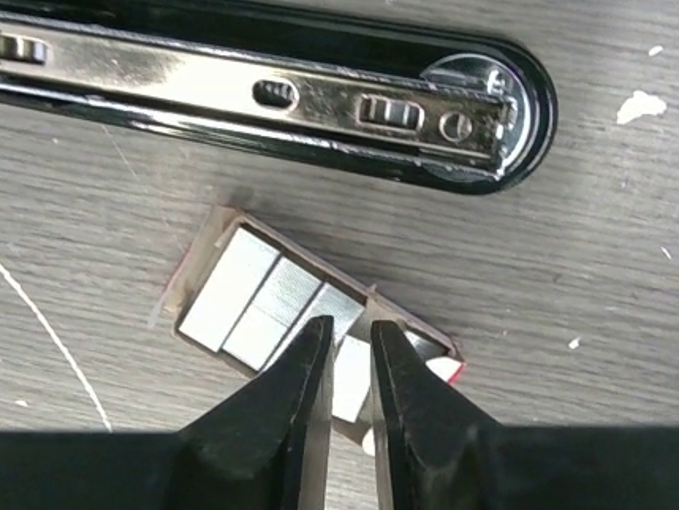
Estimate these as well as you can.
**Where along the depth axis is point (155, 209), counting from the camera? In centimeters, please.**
16.9 centimeters

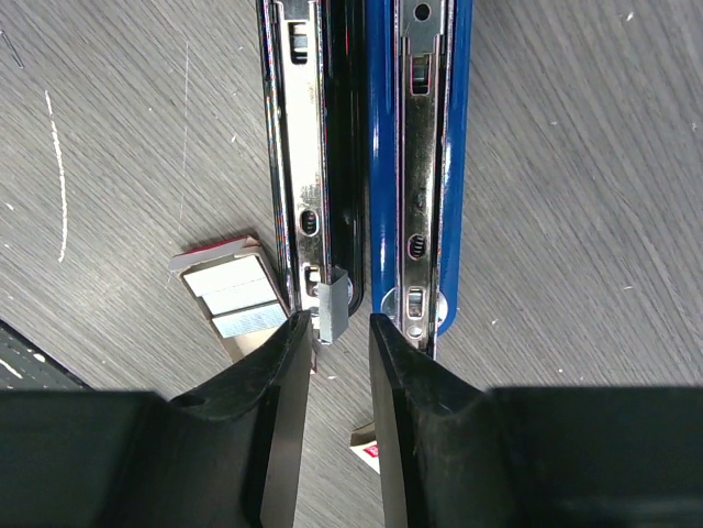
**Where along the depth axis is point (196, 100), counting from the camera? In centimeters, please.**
15.9 centimeters

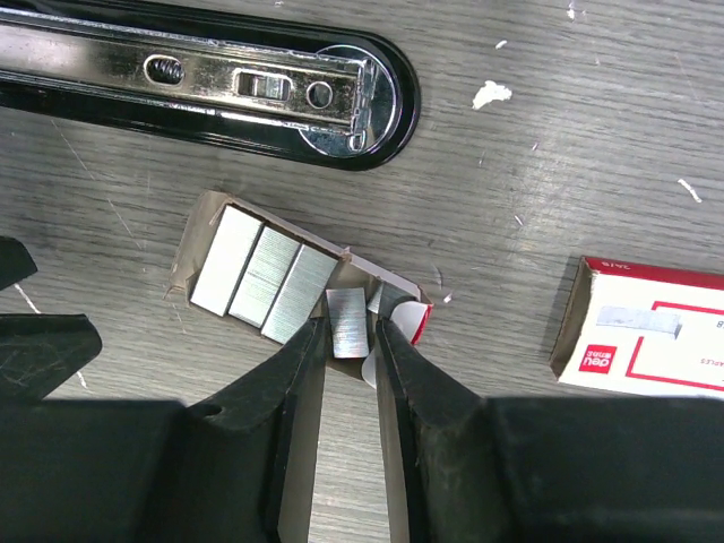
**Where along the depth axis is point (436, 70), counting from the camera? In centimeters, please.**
12.3 centimeters

